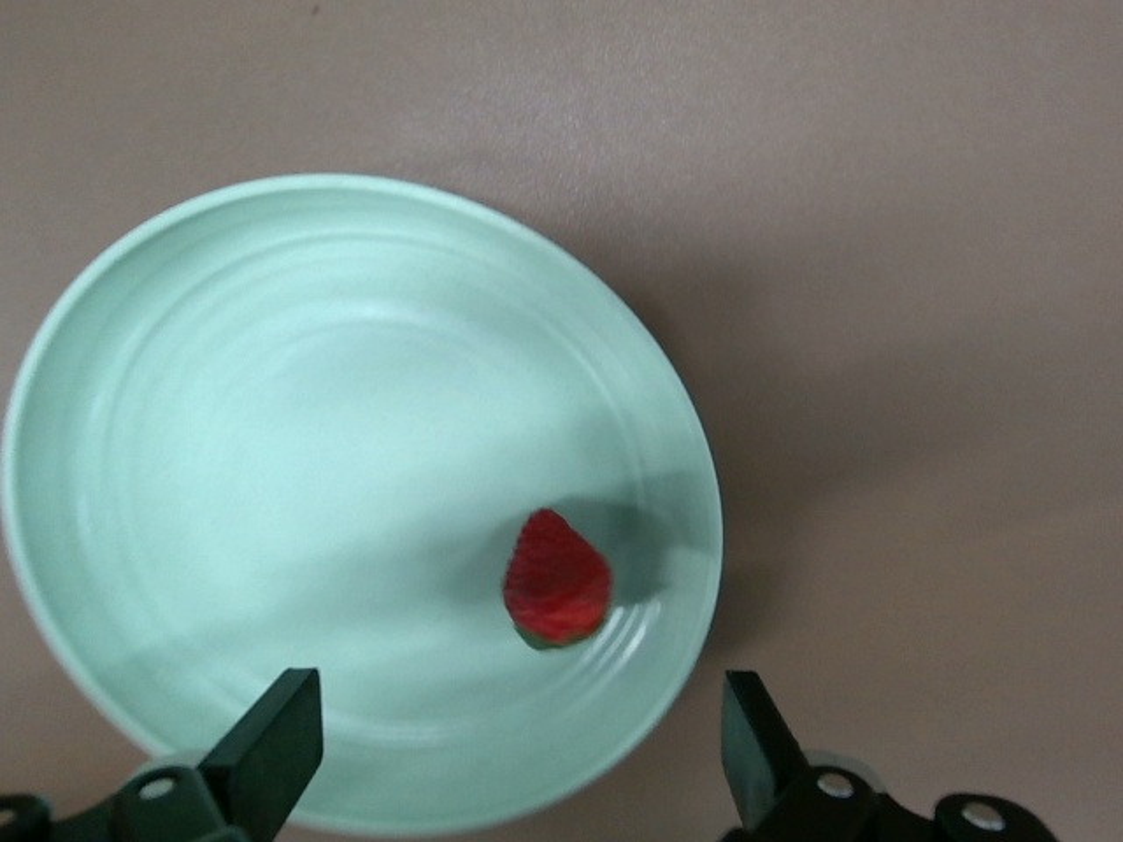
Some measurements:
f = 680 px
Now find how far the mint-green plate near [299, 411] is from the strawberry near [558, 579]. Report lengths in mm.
I'd say 89 millimeters.
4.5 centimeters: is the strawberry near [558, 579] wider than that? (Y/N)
N.
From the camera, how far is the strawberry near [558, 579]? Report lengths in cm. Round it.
Depth: 19 centimeters.
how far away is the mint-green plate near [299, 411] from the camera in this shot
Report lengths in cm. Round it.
It's 20 centimeters away.
